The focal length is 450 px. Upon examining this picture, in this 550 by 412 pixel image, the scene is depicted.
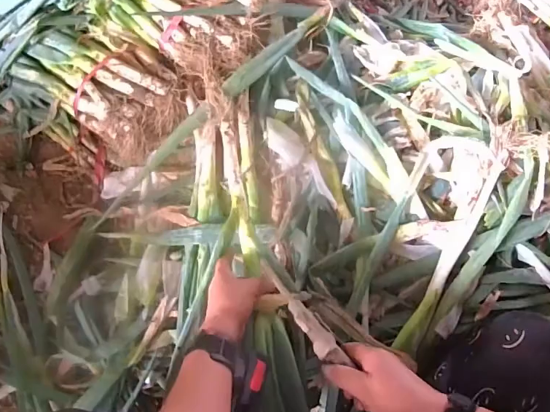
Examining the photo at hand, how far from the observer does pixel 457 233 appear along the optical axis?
57.3 cm

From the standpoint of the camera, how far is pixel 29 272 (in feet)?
2.650

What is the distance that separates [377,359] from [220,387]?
0.157 m

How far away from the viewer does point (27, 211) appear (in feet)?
2.815

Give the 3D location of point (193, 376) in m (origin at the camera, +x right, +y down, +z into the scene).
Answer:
(-0.080, 0.165, 0.410)

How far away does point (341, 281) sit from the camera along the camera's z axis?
67.3 centimetres

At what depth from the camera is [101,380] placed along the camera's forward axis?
658mm

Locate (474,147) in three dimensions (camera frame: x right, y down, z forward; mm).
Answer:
(281, -87, 589)

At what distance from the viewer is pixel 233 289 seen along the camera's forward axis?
52.3 cm

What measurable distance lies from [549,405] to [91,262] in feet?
2.545

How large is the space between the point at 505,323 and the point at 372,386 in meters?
0.181

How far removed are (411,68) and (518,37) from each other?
0.819 ft

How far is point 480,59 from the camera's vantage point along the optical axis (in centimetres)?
71.9

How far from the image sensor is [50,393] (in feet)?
2.256

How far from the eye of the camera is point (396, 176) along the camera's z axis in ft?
2.097

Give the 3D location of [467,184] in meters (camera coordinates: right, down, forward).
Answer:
(0.272, -0.035, 0.594)
